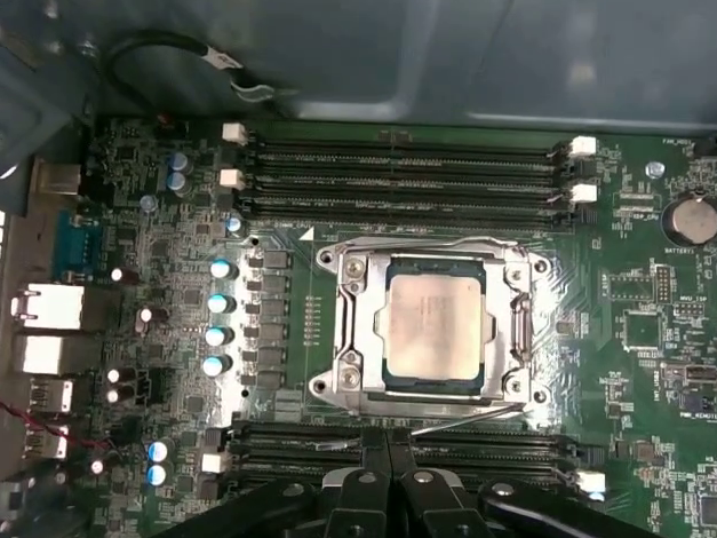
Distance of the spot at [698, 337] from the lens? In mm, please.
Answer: 196 millimetres.
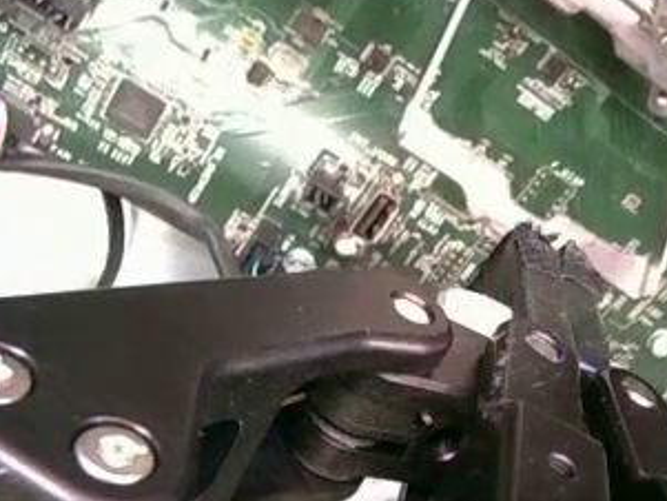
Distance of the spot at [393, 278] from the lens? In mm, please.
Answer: 120 millimetres.
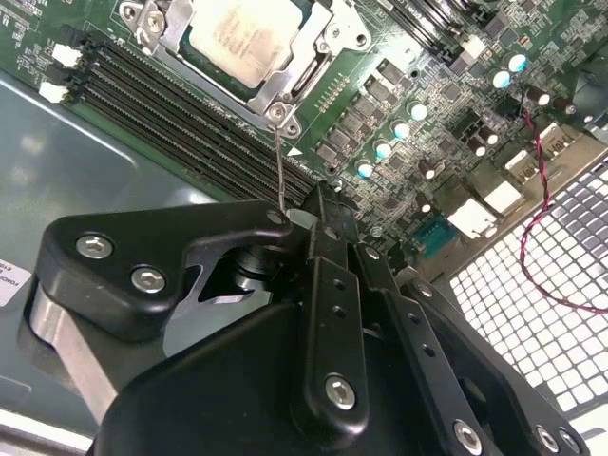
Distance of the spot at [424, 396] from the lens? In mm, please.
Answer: 69 millimetres.
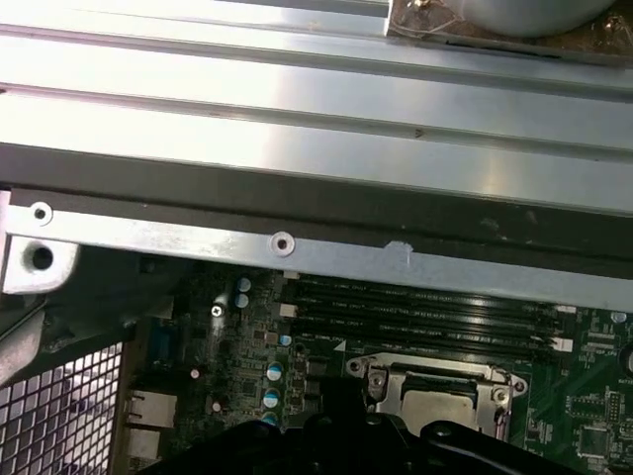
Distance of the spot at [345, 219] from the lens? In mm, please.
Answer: 77 millimetres.
